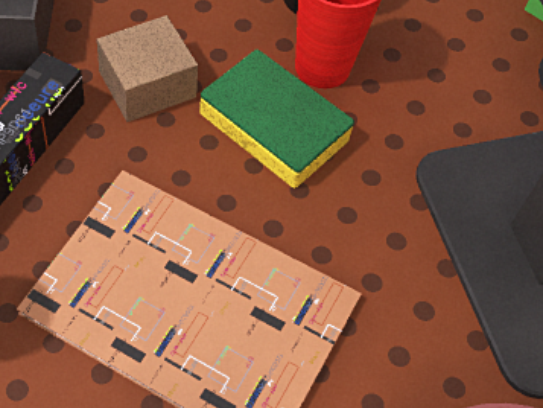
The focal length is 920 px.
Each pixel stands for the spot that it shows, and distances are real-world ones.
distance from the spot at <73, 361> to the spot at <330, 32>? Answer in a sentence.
Measured point to point, the spot at <73, 361> and the spot at <330, 32> are 33 cm apart.
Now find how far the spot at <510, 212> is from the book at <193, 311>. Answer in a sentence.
Taking depth into account, the book at <193, 311> and the spot at <510, 212> are 27 cm apart.
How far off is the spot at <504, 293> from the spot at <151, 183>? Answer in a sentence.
A string stretched from the spot at <151, 183> to the spot at <504, 293> would measure 29 cm.
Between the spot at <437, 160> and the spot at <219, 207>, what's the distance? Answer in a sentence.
A string stretched from the spot at <437, 160> to the spot at <219, 207> would measure 19 cm.
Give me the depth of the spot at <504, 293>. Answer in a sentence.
The camera sees the spot at <504, 293> at a depth of 73 cm.
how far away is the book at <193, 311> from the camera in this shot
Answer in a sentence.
From the viewpoint of this photo, the book at <193, 311> is 69 cm away.
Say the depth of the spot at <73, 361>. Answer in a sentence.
The camera sees the spot at <73, 361> at a depth of 67 cm.
